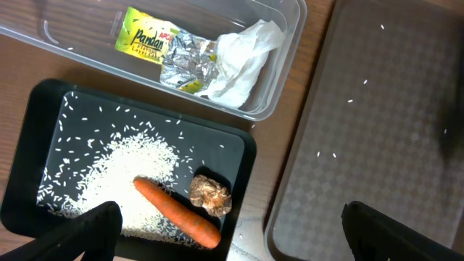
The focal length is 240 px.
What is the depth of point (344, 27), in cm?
32.7
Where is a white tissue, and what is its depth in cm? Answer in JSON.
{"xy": [243, 47], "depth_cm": 28.2}
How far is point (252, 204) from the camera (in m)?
0.331
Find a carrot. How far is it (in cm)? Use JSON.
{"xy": [191, 223], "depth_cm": 30.1}
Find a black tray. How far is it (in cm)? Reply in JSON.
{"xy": [27, 220], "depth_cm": 29.2}
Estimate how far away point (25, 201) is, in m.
0.296
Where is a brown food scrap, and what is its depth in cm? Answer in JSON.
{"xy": [210, 196], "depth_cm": 30.4}
